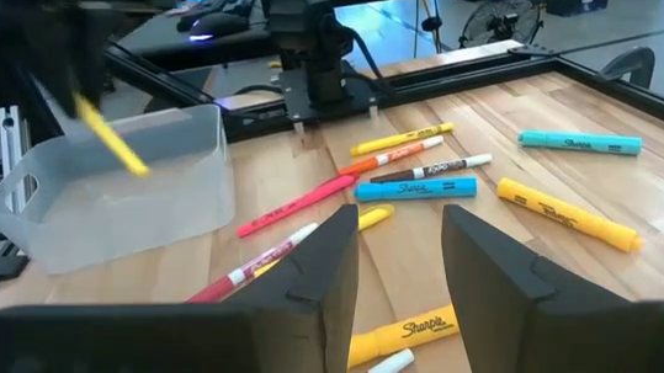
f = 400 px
* **the light blue marker at pixel 535,138 left/right from fingers:** Right 7.1 inches.
* **gripper advance to level with the light blue marker at pixel 535,138:** 13.1 inches.
* **fingers to the slim yellow marker at pixel 91,118 forward along the gripper's axis:** 7.5 inches.
* **the slim yellow marker at pixel 91,118 horizontal side vs hand:** Left.
